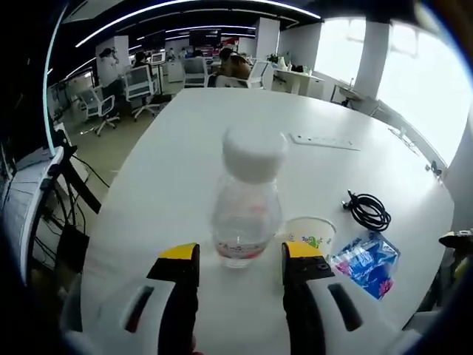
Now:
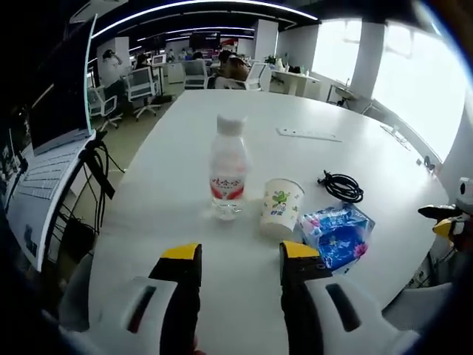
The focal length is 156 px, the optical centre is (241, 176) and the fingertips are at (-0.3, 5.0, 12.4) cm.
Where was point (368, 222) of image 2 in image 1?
[396, 256]
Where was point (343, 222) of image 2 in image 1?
[372, 261]
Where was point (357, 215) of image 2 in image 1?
[385, 248]
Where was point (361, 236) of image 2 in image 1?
[388, 272]
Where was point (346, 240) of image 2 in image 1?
[372, 279]
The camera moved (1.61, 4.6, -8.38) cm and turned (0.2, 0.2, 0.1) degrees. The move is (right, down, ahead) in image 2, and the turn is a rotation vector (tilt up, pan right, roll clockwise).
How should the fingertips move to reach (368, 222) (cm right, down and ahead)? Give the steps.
Match in image 1: (396, 256)
Lens distortion: too large to triangulate
Depth ≈ 21.4 cm
Right of the camera ≈ 24.2 cm
Down from the camera ≈ 8.7 cm
From the fingertips = (right, down, depth) - fingertips = (24.2, 8.7, 21.4) - (-0.3, 5.0, 12.4) = (24.5, 3.7, 9.0) cm
Is that point where the fingertips would close? no
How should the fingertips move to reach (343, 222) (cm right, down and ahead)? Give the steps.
Match in image 1: (372, 261)
Lens distortion: too large to triangulate
Depth ≈ 22.3 cm
Right of the camera ≈ 17.9 cm
Down from the camera ≈ 8.2 cm
From the fingertips = (right, down, depth) - fingertips = (17.9, 8.2, 22.3) - (-0.3, 5.0, 12.4) = (18.2, 3.2, 9.9) cm
Is that point where the fingertips would close? no
